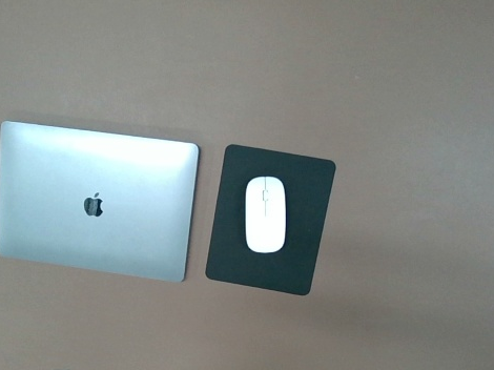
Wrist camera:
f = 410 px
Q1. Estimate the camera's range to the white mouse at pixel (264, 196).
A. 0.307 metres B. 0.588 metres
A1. B

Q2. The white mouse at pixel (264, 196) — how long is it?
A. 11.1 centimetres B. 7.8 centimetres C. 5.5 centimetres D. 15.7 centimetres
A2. A

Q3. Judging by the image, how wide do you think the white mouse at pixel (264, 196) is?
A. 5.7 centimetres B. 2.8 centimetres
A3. A

